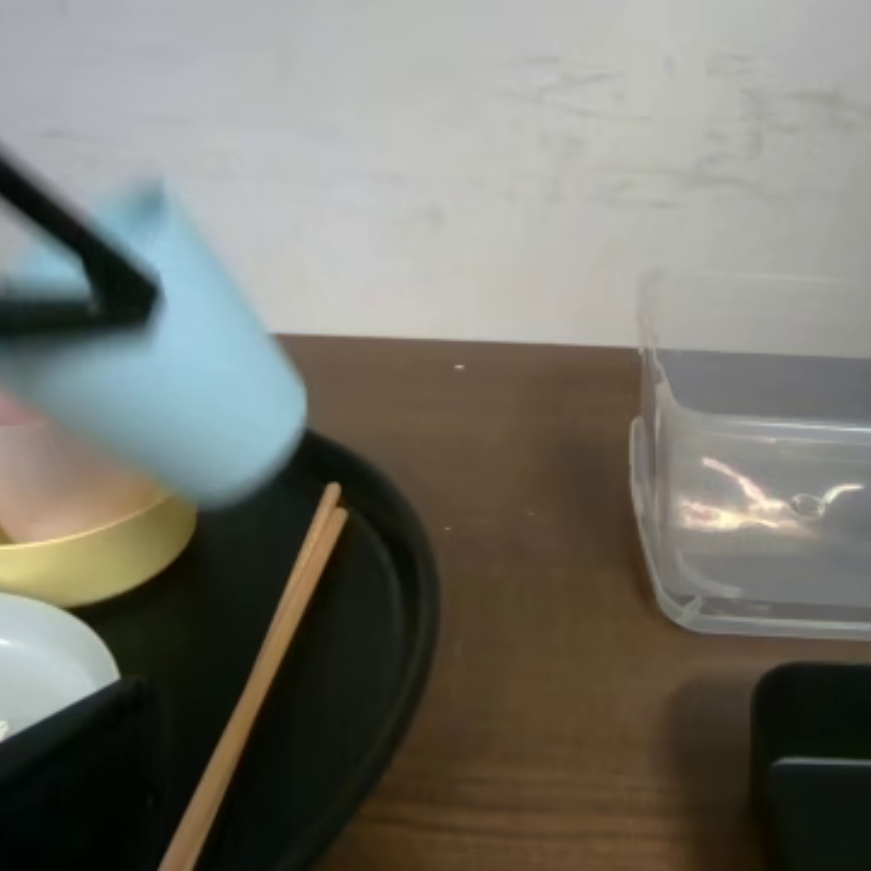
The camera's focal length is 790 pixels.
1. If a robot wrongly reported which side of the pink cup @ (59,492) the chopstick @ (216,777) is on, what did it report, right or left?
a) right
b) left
b
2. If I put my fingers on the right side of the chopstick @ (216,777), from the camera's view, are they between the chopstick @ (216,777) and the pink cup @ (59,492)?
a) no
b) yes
a
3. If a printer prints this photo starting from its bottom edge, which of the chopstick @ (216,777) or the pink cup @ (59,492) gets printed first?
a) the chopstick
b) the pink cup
a
